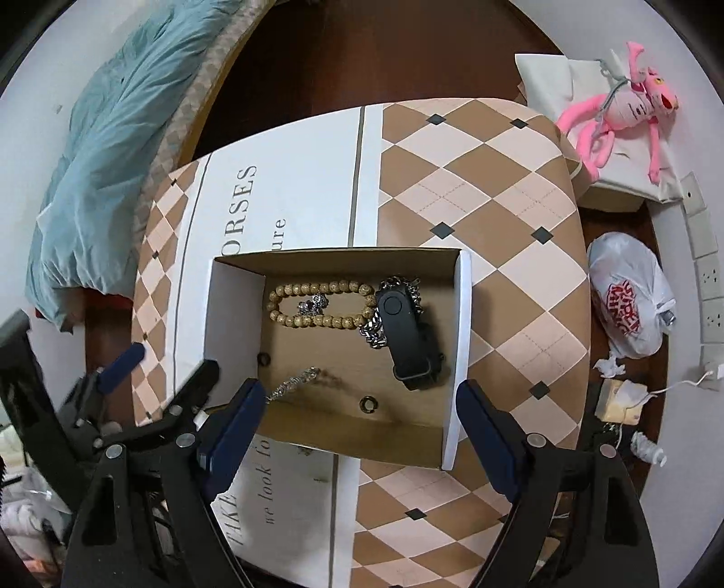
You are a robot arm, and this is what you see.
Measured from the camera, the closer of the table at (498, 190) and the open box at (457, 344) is the open box.
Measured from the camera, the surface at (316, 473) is 22 cm away.
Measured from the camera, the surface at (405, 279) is 21 cm away.
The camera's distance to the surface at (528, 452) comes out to 6 cm.
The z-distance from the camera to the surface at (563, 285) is 18 cm.
